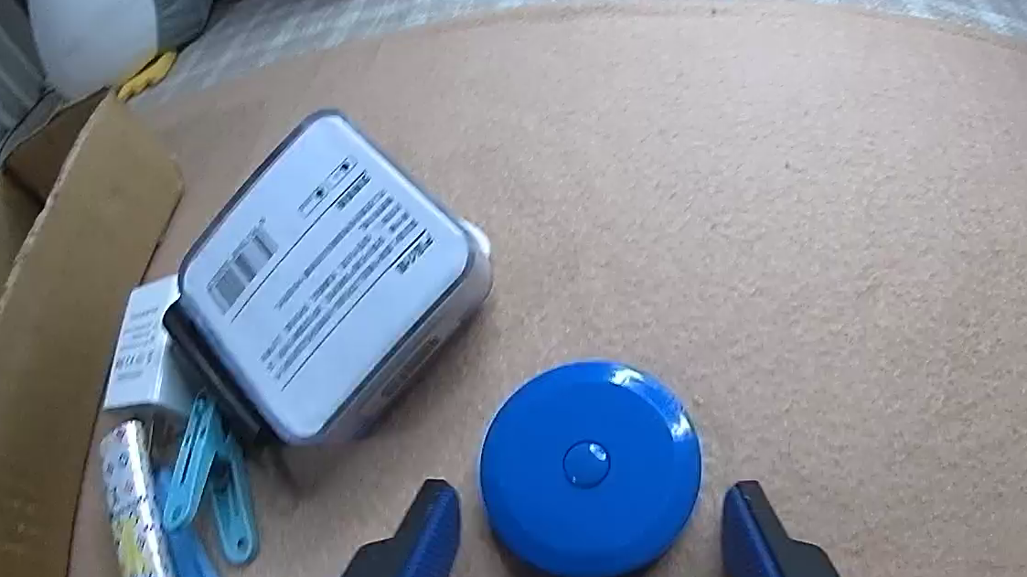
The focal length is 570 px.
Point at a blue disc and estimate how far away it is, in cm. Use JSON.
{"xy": [588, 460], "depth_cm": 10.9}
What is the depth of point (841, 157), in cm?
16.3
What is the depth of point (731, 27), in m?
0.198
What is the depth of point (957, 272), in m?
0.142
